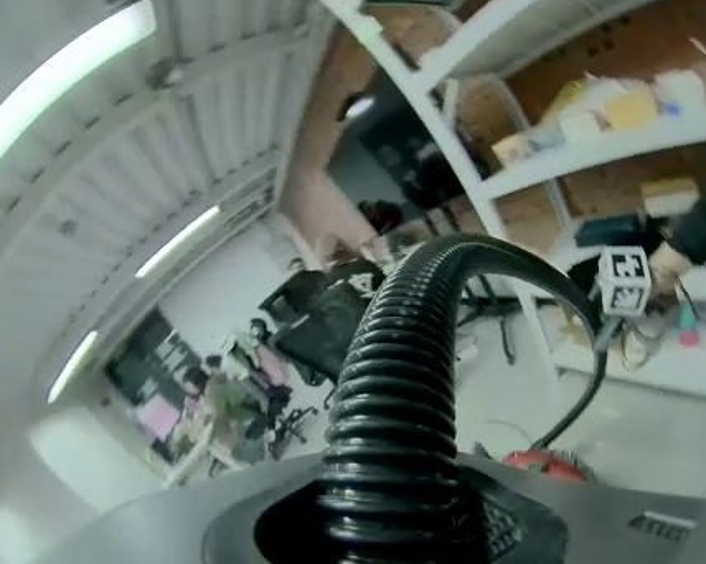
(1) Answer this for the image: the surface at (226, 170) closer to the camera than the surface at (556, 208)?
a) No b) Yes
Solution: a) No
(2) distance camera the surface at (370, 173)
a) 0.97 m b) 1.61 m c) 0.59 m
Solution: b) 1.61 m
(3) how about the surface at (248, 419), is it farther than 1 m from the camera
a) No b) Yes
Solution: b) Yes
